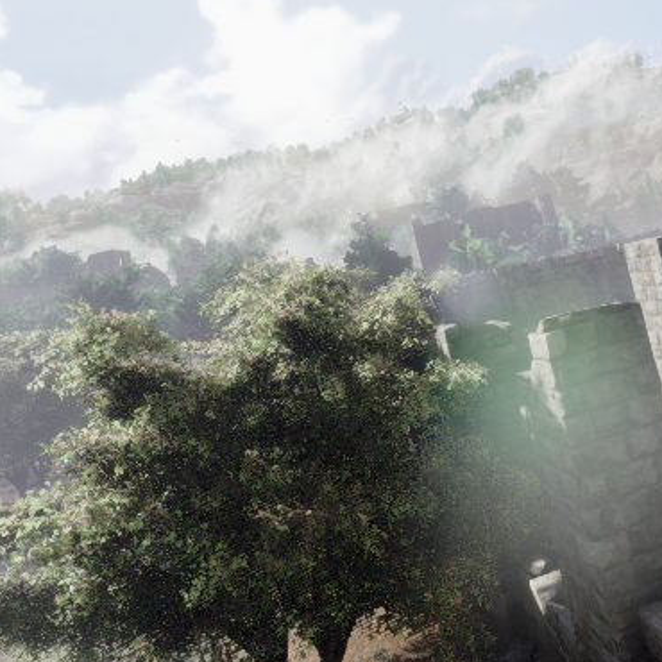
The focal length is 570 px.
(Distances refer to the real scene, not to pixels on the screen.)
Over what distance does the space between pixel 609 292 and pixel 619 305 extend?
678 inches

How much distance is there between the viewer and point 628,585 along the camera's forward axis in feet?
21.0

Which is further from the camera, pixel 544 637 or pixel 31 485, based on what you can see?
pixel 31 485

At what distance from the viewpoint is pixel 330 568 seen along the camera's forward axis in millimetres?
7243

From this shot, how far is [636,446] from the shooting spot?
6.36 m

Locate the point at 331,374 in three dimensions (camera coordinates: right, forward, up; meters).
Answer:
(0.07, 7.26, -0.48)

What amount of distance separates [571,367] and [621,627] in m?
2.83

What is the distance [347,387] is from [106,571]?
133 inches

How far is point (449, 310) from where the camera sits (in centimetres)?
2130

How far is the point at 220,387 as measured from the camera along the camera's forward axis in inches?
302

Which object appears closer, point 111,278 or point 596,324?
point 596,324

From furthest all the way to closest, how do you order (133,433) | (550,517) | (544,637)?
(544,637)
(550,517)
(133,433)

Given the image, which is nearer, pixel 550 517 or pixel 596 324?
pixel 596 324

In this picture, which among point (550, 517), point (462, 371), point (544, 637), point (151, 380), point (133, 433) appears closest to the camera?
point (133, 433)

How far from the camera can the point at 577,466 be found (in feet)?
20.8

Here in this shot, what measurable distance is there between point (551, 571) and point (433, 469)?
17.9 ft

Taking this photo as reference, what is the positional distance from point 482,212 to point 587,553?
67.8 metres

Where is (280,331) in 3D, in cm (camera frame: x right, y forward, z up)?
(-61, 790, 5)

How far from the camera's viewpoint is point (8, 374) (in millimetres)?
26412

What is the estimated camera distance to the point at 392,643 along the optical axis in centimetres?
1296

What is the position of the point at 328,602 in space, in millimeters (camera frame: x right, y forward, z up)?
(65, 7332, -3058)

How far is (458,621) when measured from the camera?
8.17 meters

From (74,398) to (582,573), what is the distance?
24.2 metres
